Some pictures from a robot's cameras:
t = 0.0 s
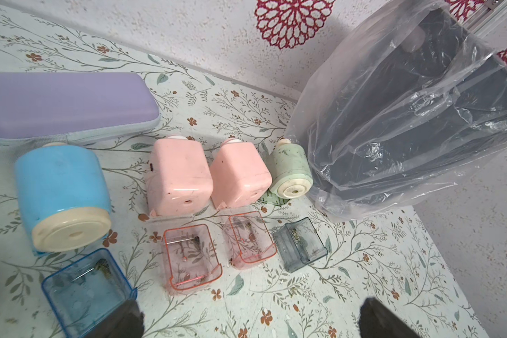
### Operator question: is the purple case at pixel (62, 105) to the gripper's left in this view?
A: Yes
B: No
A

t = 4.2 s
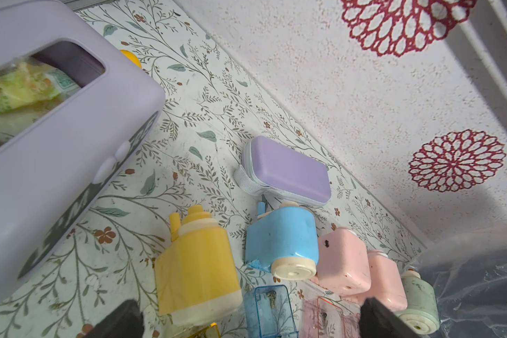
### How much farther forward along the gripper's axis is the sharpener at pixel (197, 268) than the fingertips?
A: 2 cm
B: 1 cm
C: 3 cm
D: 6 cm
D

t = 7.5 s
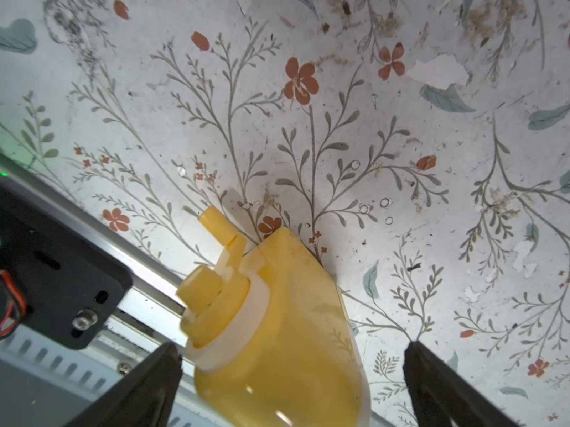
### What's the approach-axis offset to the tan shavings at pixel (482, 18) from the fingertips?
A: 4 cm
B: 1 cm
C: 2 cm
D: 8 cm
D

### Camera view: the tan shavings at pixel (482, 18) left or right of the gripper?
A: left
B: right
B

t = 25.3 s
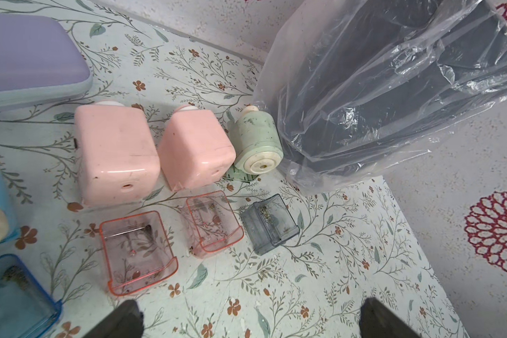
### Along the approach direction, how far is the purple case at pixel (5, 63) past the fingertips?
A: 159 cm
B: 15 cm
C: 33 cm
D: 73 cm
B

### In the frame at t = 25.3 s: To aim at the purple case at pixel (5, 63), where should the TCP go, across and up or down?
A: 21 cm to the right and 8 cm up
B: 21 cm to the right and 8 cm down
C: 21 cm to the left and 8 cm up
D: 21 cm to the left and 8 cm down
C

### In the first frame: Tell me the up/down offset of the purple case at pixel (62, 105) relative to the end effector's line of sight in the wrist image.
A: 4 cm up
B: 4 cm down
A

